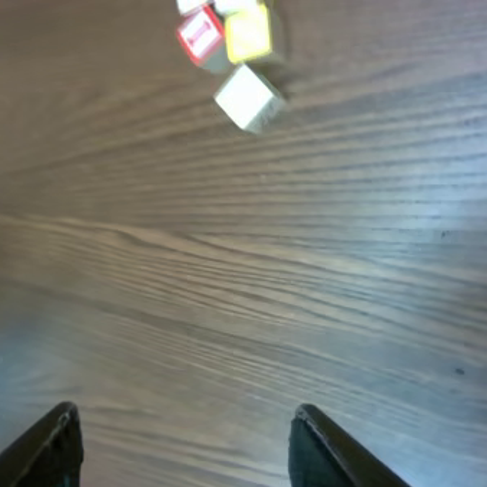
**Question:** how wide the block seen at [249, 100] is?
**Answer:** 3.9 cm.

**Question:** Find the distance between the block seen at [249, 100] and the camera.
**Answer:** 30.5 cm.

